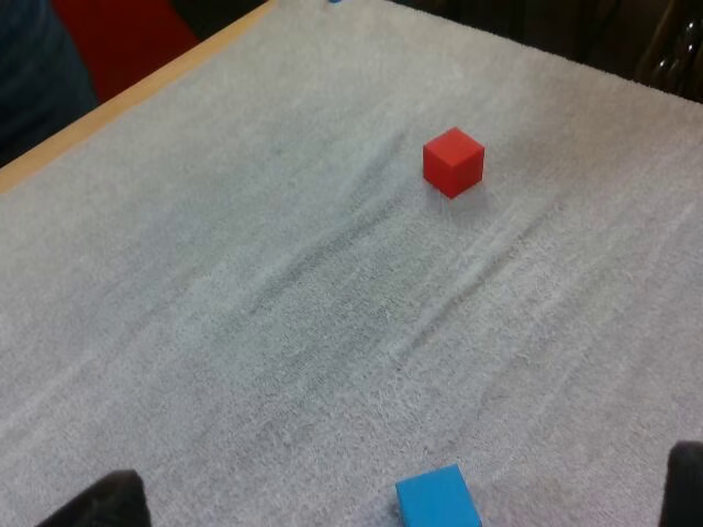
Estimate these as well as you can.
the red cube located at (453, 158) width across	63 mm
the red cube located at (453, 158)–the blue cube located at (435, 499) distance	321 mm
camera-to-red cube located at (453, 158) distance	607 mm
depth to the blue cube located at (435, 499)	395 mm
